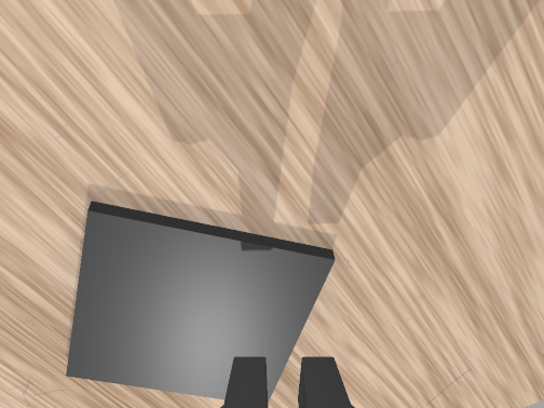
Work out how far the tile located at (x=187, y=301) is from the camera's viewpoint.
14.9 centimeters

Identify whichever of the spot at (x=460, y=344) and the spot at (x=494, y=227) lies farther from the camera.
the spot at (x=460, y=344)

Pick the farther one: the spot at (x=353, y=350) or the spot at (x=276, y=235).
the spot at (x=353, y=350)

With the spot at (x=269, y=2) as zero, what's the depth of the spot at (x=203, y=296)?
3.9 centimeters

